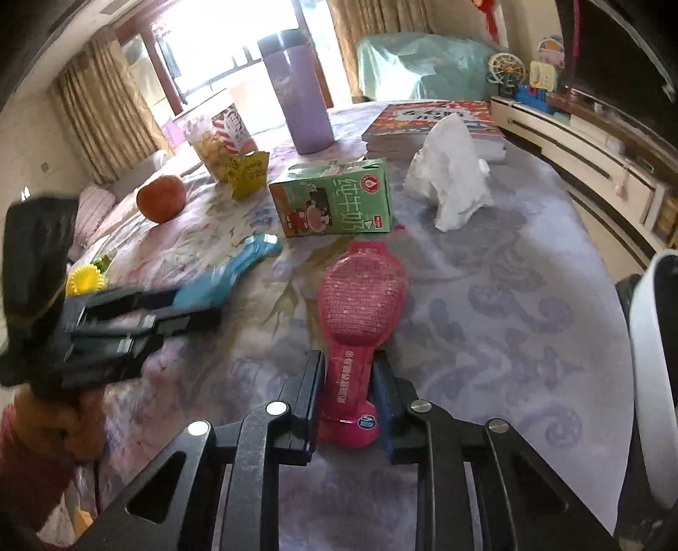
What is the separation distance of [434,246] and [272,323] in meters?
0.109

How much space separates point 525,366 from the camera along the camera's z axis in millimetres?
94

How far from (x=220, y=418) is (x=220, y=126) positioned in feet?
1.166

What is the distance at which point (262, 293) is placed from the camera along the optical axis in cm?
16.6

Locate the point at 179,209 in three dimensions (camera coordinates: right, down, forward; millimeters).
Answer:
(-263, -131, 344)

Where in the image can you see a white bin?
(653,339)

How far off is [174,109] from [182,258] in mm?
2337

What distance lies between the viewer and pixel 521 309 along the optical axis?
11.1cm

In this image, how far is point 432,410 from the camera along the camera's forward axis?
74mm

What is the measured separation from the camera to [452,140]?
0.139 m

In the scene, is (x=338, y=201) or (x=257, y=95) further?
(x=257, y=95)

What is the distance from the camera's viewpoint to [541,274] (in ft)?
0.385

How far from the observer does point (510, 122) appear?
40.58 inches

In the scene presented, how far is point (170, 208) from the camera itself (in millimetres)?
333

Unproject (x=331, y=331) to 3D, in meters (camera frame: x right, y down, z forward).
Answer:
(-0.005, 0.018, 0.116)

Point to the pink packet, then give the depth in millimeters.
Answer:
[360, 305], 116 millimeters

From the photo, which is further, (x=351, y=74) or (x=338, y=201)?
(x=351, y=74)

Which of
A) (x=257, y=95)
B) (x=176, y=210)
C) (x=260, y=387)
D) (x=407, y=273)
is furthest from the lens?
(x=257, y=95)

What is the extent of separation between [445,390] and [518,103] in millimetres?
1636
